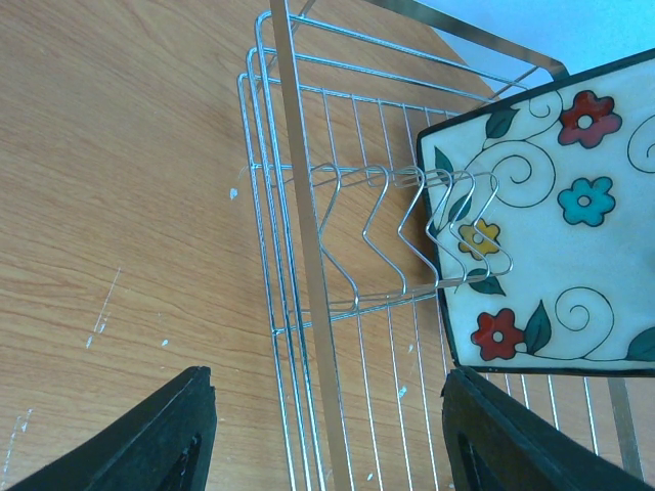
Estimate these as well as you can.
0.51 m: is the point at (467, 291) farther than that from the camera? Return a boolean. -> False
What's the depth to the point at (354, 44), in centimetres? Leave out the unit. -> 36.6
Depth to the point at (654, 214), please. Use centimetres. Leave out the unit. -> 25.9
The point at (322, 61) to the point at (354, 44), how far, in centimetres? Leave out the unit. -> 6.8
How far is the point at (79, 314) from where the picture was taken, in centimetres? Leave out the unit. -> 21.7
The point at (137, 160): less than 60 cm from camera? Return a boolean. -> True
